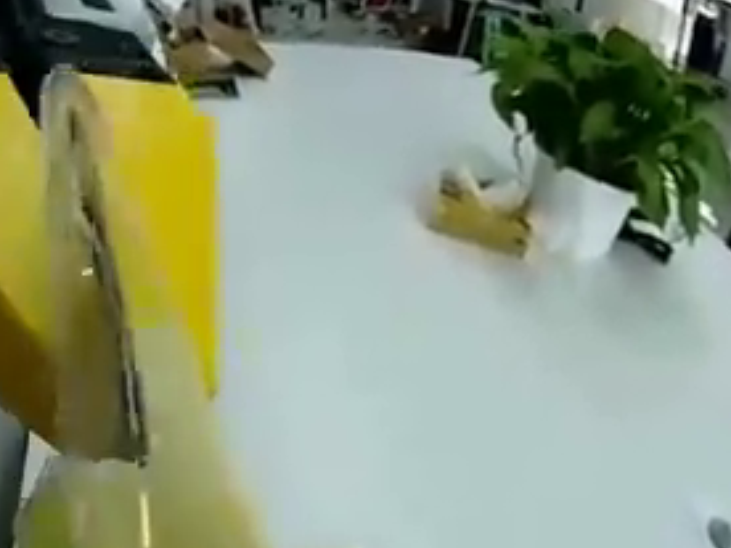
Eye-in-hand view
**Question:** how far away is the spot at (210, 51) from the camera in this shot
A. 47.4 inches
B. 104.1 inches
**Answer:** A

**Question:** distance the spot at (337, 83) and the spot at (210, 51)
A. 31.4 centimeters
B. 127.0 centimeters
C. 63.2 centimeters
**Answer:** A

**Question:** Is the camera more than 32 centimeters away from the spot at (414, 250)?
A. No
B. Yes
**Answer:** B

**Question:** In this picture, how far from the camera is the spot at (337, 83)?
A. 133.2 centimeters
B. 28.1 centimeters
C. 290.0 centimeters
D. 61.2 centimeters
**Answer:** A

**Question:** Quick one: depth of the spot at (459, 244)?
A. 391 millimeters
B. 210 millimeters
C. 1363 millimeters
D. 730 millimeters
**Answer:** D

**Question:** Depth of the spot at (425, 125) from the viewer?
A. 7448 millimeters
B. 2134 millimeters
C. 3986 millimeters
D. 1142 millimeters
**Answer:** D

